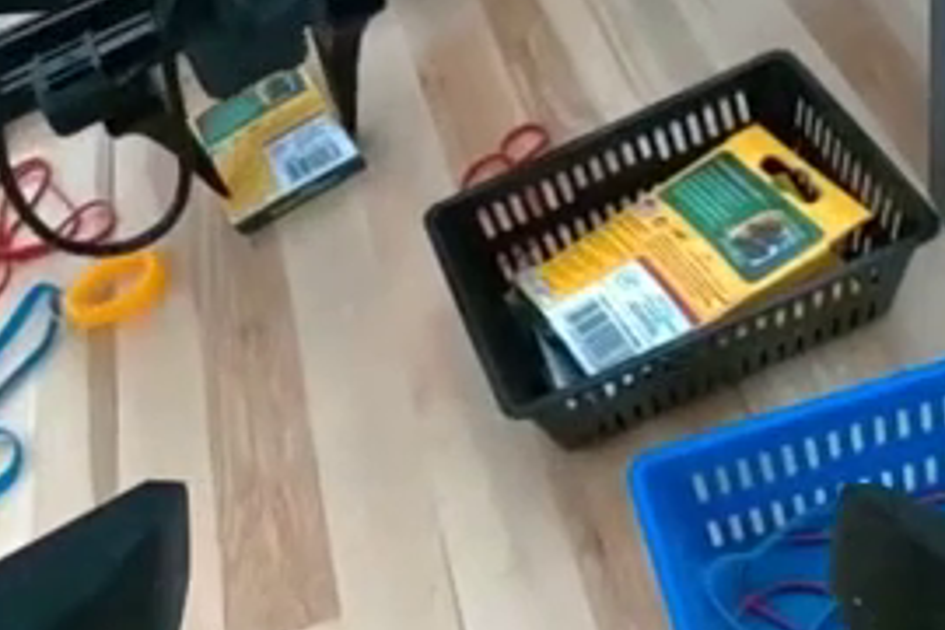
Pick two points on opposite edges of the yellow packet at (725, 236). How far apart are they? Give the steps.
Real size ≈ 11.7 cm
Edges: (565, 341), (820, 175)
Size in the image = √((820 − 565)² + (341 − 175)²) = 304 px
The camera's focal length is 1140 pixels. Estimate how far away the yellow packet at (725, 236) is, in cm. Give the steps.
Depth = focal length × real size ÷ size in the image = 1140 × 11.7 ÷ 304 = 43.9 cm
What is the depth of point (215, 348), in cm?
52.1
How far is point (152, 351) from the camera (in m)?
0.53
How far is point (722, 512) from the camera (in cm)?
36.3
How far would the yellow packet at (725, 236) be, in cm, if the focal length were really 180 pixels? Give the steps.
Depth = focal length × real size ÷ size in the image = 180 × 11.7 ÷ 304 = 6.9 cm
